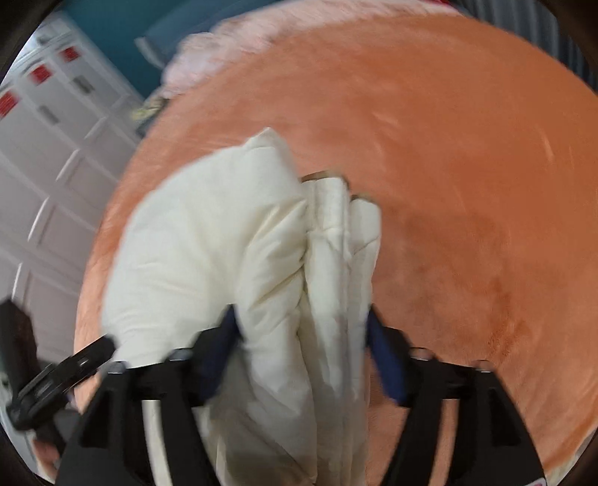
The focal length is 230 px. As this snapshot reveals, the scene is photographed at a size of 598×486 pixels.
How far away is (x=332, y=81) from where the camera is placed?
0.351 metres

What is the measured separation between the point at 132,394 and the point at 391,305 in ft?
0.537

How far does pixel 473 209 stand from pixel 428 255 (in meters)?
0.065

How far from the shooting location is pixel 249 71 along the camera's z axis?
2.038 ft

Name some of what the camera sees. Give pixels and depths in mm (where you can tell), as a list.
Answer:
- comforter [209,239]
- bare bedspread [467,168]: 174 mm

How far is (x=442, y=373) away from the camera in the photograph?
0.062 meters

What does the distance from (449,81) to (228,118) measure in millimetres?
455

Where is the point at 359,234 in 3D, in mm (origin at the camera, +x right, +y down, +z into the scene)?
(32, -9, 121)

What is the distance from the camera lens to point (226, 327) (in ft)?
0.310

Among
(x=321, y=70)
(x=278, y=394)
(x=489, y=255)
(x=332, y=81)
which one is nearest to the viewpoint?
(x=278, y=394)

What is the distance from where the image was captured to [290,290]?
0.339ft

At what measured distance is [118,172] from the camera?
3.836ft

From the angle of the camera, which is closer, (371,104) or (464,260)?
(464,260)

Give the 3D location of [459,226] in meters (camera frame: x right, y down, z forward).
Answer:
(0.133, -0.021, 0.158)

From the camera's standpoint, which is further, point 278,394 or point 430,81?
point 430,81

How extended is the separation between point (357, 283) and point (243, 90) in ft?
2.094

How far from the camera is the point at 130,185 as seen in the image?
1.838ft

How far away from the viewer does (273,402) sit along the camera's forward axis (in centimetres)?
8.6
